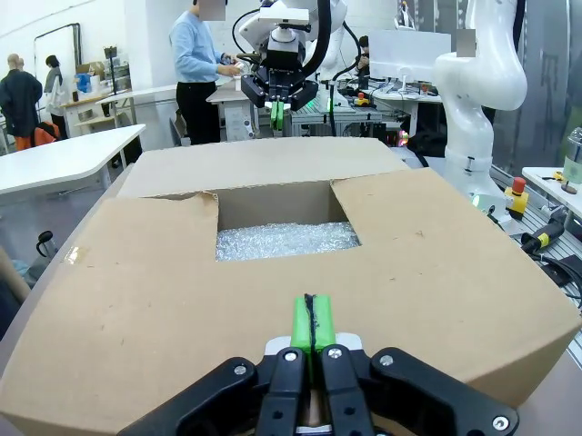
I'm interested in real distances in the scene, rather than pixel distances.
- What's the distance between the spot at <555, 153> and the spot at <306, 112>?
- 244.9 centimetres
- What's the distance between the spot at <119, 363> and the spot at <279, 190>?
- 24.0 centimetres
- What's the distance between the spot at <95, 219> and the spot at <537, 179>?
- 109.3 centimetres
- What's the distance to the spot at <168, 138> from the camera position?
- 380.8 centimetres
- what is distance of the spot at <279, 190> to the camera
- 34.1 centimetres
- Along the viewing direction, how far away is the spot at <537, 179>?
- 80.3 centimetres
